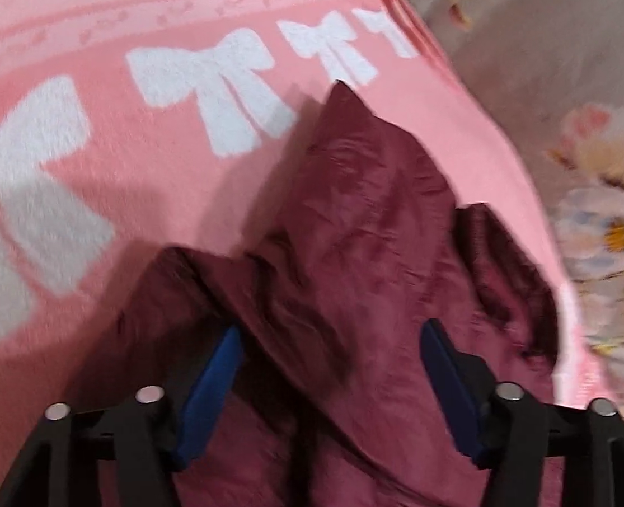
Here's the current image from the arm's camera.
The depth at the point at (98, 329) is 11 cm.
The depth at the point at (250, 101) is 20 cm.
The depth at the point at (501, 242) is 30 cm.
The depth at the point at (495, 430) is 6 cm.
